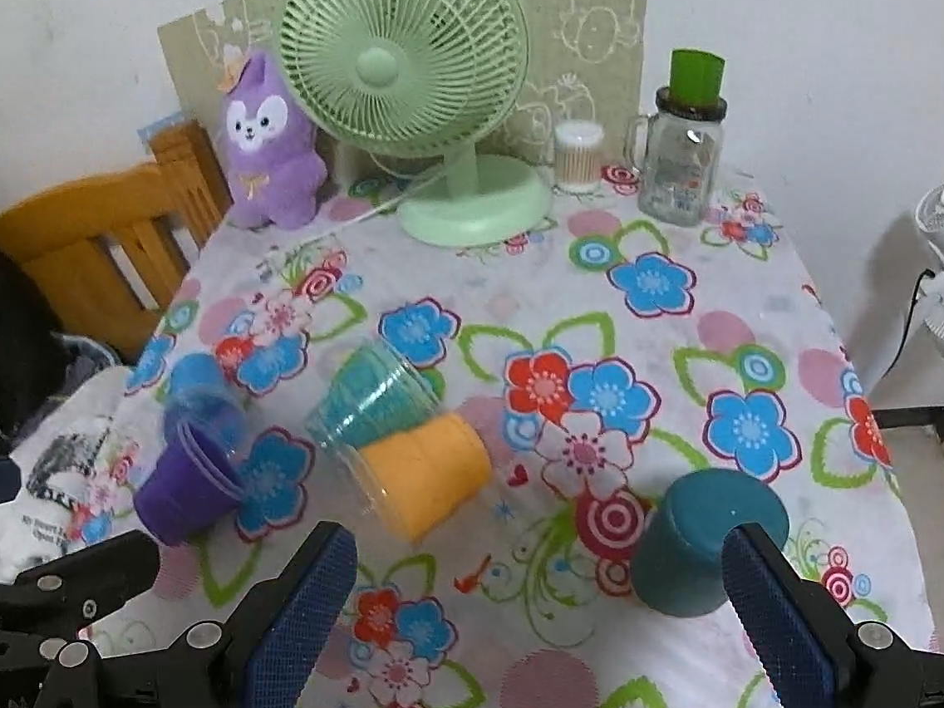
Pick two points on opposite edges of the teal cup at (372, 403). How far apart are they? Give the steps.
Real size ≈ 7.3 cm
Edge pixels: (333, 443), (411, 365)
Apparent size = √((411 − 333)² + (443 − 365)²) = 110 px
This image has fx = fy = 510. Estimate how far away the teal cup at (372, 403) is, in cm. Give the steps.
Distance from the camera = focal length × real size ÷ apparent size = 510 × 7.3 ÷ 110 = 33.8 cm
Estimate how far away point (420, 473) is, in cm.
29.1
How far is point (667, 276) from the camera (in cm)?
47.6
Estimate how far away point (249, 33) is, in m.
0.430
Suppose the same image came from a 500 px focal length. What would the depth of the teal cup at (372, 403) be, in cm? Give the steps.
Distance from the camera = focal length × real size ÷ apparent size = 500 × 7.3 ÷ 110 = 33.2 cm
